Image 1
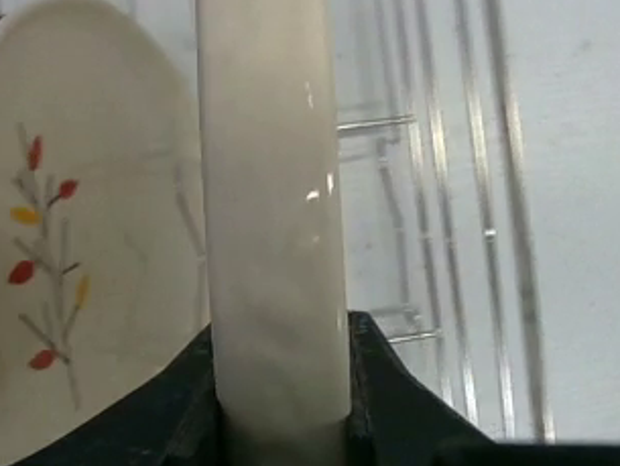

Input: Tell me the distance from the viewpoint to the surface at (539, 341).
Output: 42.9 centimetres.
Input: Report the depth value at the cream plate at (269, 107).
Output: 9.3 centimetres.
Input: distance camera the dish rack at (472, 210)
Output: 42.2 centimetres.
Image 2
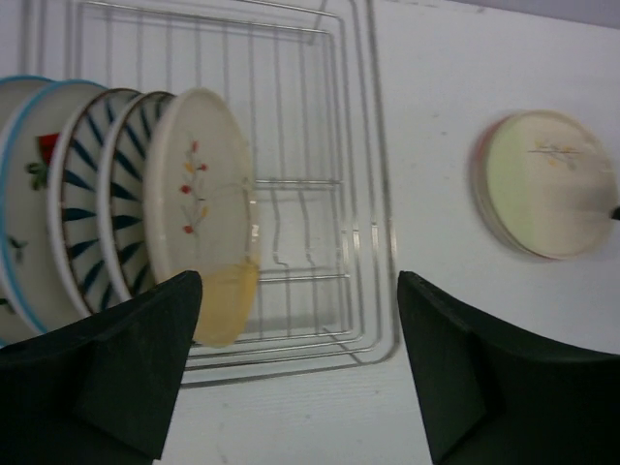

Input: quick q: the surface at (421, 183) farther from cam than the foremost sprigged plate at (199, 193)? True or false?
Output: True.
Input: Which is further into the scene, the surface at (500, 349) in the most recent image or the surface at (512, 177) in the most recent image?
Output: The surface at (512, 177) in the most recent image.
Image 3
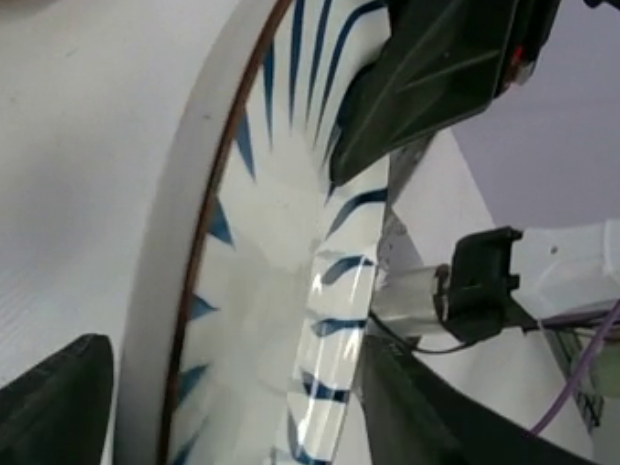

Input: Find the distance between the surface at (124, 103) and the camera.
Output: 51.2 centimetres.
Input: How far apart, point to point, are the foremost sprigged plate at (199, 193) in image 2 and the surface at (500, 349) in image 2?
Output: 23.5 centimetres.
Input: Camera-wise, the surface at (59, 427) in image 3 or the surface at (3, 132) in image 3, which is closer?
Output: The surface at (59, 427) in image 3.
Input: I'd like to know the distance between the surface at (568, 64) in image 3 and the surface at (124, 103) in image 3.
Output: 52.6 centimetres.
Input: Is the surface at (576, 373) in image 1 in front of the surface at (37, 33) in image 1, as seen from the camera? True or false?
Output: False.
